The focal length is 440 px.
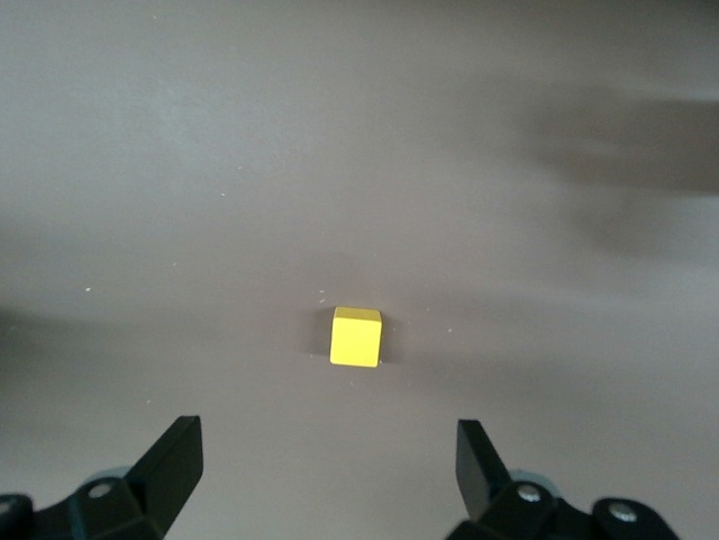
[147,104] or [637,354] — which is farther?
[637,354]

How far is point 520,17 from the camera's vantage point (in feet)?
1.44

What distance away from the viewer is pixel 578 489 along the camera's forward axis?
529mm

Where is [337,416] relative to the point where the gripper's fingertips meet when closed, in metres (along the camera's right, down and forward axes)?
(-0.019, 0.113, 0.353)

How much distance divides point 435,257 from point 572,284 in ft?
0.52

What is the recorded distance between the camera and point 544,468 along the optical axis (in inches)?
20.64

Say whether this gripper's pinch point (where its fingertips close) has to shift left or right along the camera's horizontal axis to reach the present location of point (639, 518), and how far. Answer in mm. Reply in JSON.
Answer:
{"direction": "right", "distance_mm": 70}

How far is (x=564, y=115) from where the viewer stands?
455 millimetres

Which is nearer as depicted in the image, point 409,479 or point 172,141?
point 172,141

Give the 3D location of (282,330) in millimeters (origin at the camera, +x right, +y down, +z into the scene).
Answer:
(-91, 67, 499)

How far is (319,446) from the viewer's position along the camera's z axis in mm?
523

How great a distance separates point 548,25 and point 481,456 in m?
0.47

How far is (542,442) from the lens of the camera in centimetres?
51.8

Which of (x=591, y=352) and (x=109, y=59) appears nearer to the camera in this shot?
(x=109, y=59)

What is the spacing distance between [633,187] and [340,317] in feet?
1.13

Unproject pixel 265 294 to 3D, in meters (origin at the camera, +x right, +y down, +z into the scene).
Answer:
(-0.109, 0.025, 0.492)

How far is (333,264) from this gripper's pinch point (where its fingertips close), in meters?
0.33

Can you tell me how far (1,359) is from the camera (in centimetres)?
50.9

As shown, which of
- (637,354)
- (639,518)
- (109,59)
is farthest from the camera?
(637,354)

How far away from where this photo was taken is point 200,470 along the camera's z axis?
152mm

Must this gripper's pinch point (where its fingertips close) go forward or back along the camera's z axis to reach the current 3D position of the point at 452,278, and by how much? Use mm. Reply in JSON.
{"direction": "forward", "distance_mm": 323}

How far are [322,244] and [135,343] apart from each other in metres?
0.25

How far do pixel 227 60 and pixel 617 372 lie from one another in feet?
1.82

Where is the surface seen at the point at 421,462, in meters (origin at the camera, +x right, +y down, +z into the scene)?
(0.072, 0.232, 0.525)

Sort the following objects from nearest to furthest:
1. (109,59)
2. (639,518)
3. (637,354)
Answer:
(639,518) → (109,59) → (637,354)

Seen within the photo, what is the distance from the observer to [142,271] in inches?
19.26

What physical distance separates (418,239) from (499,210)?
0.304 feet
